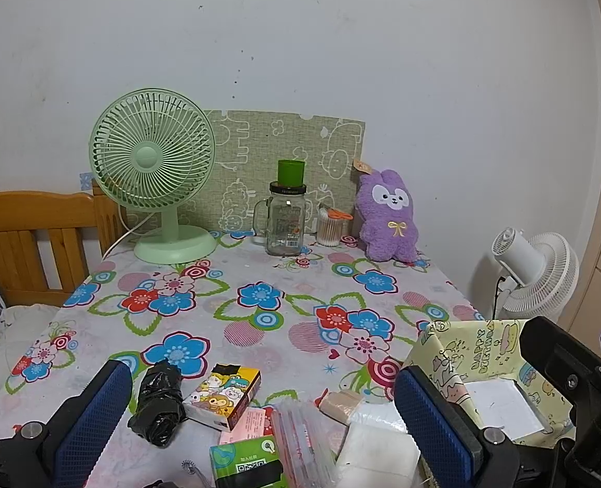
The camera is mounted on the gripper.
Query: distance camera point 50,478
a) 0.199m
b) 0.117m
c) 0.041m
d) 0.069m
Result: c
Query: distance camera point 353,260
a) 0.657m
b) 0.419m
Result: a
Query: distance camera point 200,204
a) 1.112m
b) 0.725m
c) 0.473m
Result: b
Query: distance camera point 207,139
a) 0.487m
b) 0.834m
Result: a
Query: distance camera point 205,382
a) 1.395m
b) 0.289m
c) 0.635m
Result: b
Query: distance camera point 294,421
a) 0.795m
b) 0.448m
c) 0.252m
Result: c
